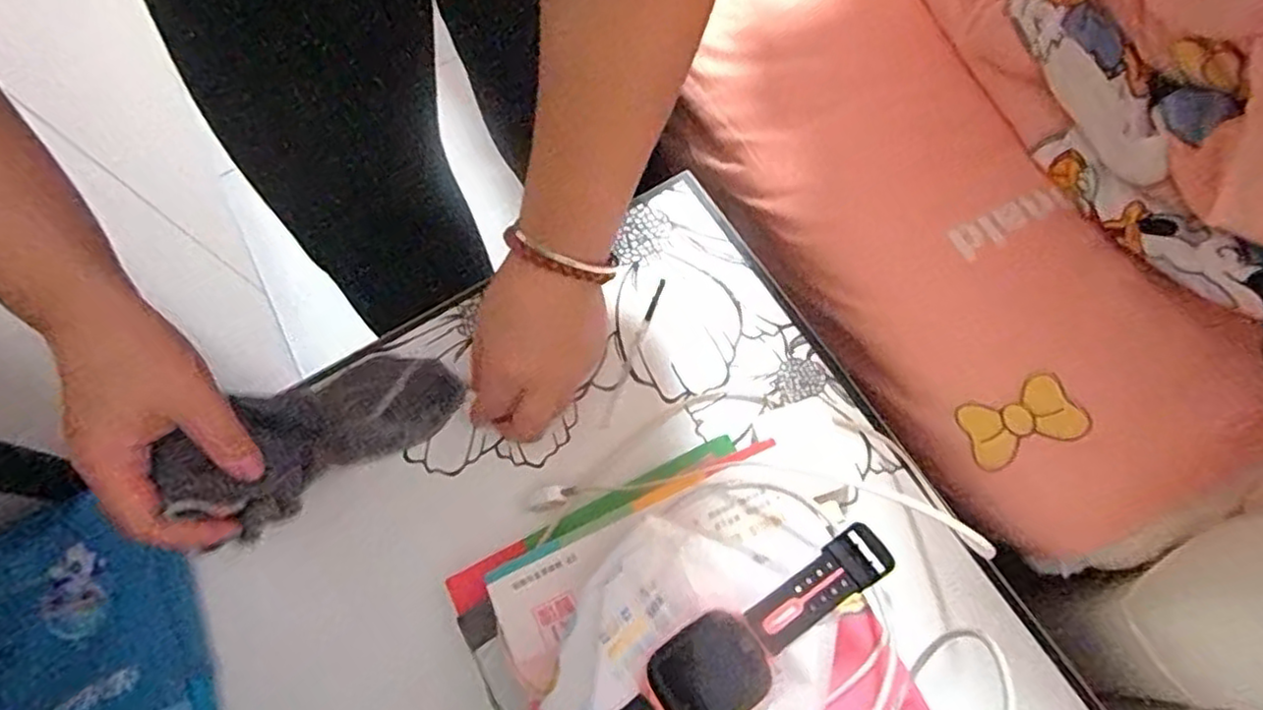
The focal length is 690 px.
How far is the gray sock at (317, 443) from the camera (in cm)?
40.5
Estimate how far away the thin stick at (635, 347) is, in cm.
46.7
